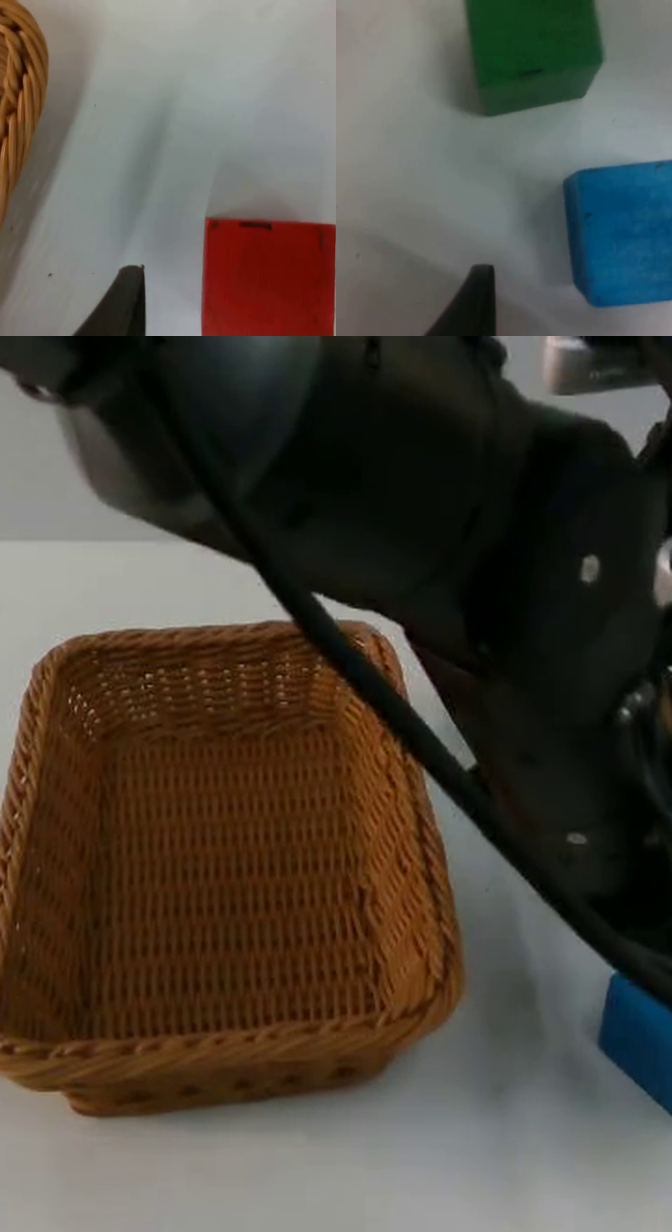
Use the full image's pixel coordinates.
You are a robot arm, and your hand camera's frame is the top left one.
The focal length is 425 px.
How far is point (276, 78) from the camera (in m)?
0.221
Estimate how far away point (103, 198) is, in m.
0.223
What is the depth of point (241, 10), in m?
0.225
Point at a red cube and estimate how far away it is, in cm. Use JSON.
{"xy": [268, 276], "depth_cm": 16.5}
